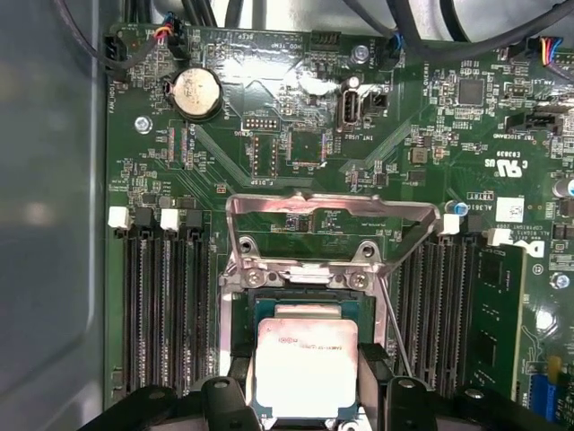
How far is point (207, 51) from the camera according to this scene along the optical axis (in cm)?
15.7

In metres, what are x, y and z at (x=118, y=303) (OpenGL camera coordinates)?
(-0.076, -0.038, -0.160)

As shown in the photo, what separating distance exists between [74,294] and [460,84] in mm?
191

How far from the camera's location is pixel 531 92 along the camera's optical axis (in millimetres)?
164

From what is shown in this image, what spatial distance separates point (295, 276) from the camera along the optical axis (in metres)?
0.159

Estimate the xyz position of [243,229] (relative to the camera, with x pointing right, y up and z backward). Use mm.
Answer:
(-20, -4, -162)

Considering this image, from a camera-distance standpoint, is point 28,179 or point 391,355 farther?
point 391,355

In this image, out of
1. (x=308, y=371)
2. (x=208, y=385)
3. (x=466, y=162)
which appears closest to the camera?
(x=208, y=385)

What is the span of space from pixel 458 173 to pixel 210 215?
117 mm

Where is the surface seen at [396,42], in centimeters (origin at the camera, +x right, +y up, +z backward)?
(4.4, 7.1, -14.0)

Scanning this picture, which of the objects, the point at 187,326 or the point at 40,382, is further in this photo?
the point at 187,326

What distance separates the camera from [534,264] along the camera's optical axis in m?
0.169

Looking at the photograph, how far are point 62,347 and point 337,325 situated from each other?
108 millimetres

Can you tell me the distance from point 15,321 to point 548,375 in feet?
0.721

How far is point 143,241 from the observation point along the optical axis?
0.158 metres

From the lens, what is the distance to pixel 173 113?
6.23 inches

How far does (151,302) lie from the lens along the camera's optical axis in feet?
0.526

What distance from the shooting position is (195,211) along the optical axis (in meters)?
0.143

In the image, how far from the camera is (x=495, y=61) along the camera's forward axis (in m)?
0.163

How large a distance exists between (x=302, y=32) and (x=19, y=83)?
111mm

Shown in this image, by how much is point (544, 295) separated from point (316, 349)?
4.61 inches

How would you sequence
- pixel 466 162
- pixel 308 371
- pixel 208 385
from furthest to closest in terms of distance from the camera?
1. pixel 466 162
2. pixel 308 371
3. pixel 208 385
